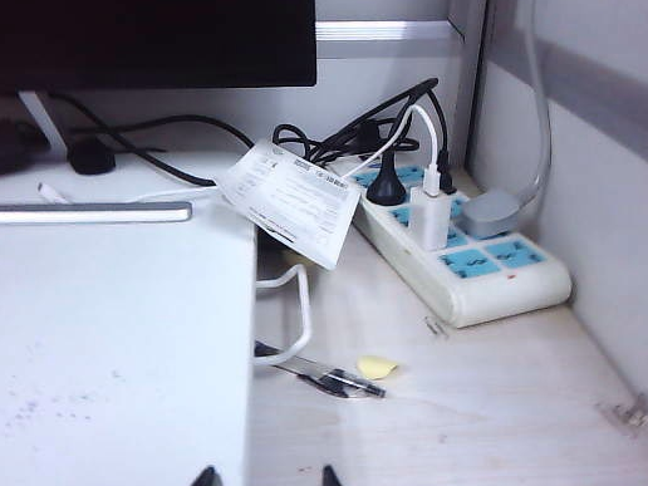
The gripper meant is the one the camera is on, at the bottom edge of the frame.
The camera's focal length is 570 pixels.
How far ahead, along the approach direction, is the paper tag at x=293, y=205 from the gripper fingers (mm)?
The axial distance from the jaws to the paper tag at x=293, y=205 is 339 millimetres.

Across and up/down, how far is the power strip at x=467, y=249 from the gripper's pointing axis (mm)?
To center the power strip at x=467, y=249 on the tool axis, the gripper moves 113 millimetres right and 145 millimetres down.

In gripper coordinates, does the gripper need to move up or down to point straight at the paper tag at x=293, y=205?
In the gripper's own frame, pointing straight at the paper tag at x=293, y=205 requires the gripper to move down.

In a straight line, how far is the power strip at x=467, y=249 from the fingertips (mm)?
From the end effector fingertips to the power strip at x=467, y=249 it is 365 millimetres.

